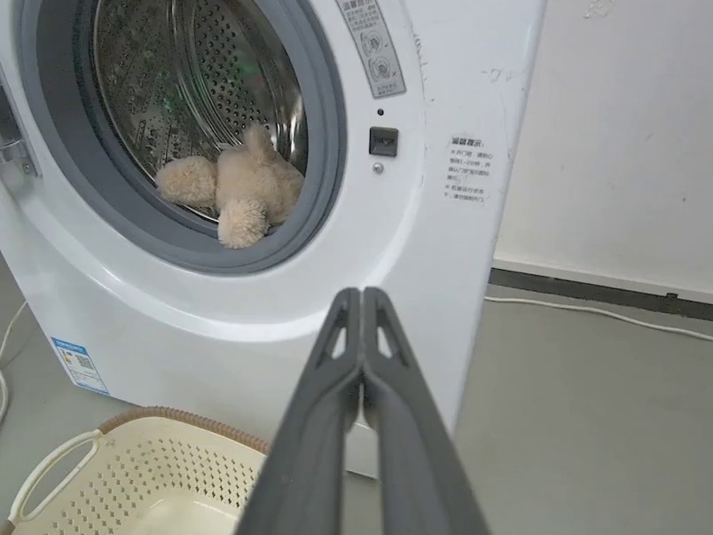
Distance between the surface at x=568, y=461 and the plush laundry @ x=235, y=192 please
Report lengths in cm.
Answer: 59.7 centimeters
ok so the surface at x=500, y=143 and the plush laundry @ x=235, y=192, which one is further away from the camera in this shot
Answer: the plush laundry @ x=235, y=192
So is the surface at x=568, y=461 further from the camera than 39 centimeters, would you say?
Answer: yes
